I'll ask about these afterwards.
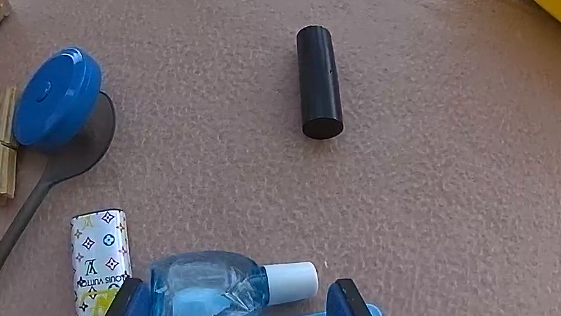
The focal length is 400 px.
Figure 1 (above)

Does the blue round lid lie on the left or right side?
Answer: Left
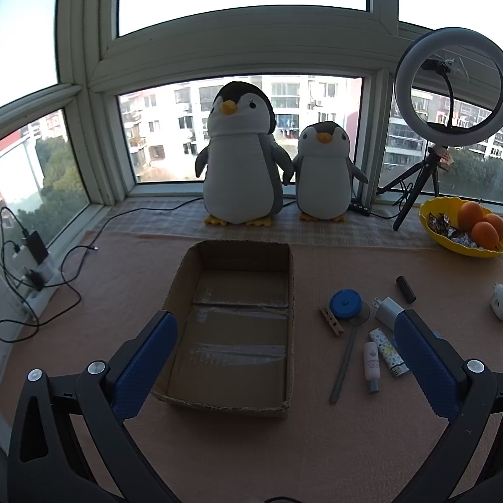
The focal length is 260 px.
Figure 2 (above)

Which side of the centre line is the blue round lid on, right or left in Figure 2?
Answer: Right
